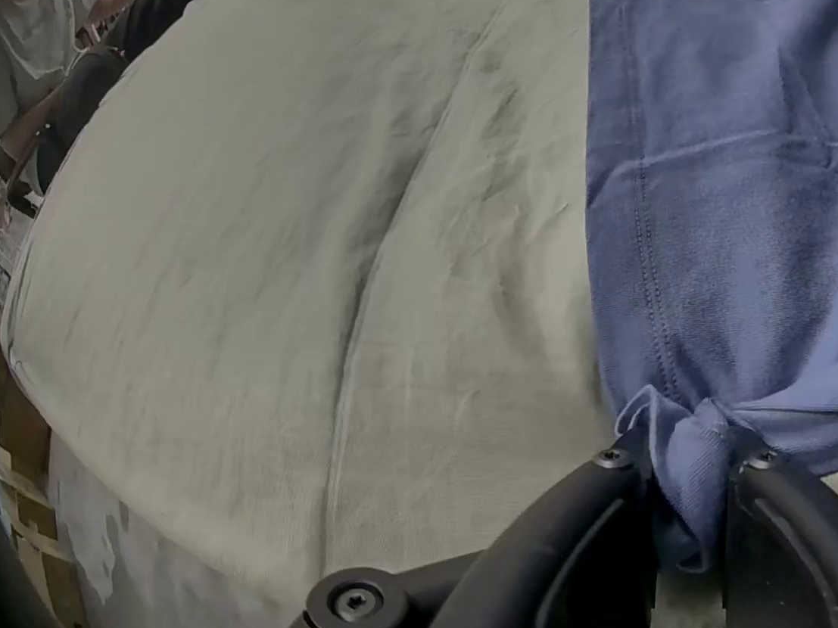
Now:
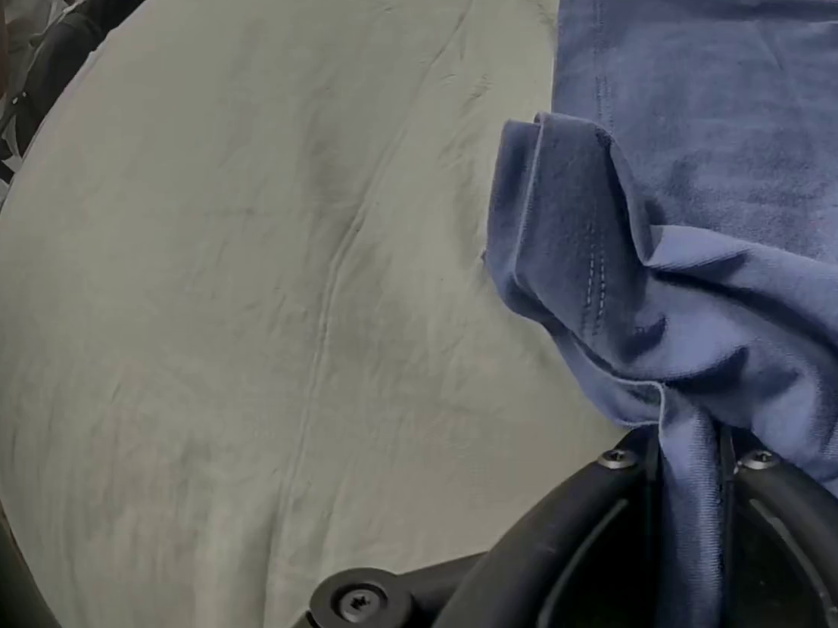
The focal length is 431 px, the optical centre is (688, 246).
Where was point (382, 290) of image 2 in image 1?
[519, 46]
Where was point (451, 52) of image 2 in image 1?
out of view
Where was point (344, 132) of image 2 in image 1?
[469, 5]
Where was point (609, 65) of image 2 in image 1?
out of view
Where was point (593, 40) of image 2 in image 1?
out of view
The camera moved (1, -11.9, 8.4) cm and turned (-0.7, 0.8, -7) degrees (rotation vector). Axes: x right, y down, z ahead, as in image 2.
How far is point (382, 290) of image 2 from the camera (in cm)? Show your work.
In image 1: (519, 46)
Lens distortion: too large to triangulate
Estimated depth ~ 9.6 cm
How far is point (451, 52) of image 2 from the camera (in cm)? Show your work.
In image 1: out of view, so can't triangulate
Estimated depth ~ 14.9 cm
